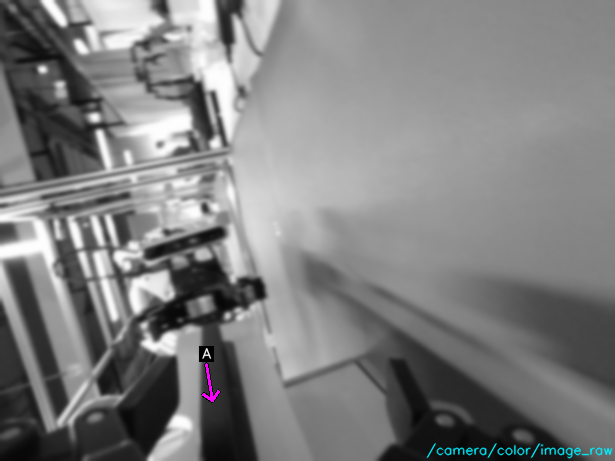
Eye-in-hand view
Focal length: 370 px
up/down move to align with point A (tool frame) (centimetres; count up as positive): -6.2
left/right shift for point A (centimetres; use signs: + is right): -5.3
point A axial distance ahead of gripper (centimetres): 7.7
